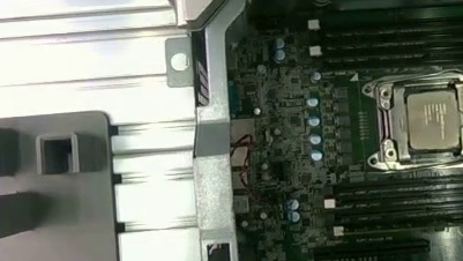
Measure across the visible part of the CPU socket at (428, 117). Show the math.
Actual size ≈ 7.1 cm
Opposite edges: (426, 75), (432, 166)
Apparent size = √((432 - 426)² + (166 - 75)²) = 91 px
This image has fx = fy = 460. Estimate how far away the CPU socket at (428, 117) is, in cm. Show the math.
Distance = focal length · actual size / apparent size = 460 · 7.1 / 91 = 35.9 cm
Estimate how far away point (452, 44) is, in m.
0.359
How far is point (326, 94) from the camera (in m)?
0.359
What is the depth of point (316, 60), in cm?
35.7
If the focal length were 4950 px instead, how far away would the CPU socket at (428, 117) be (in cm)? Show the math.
Distance = focal length · actual size / apparent size = 4950 · 7.1 / 91 = 386.2 cm
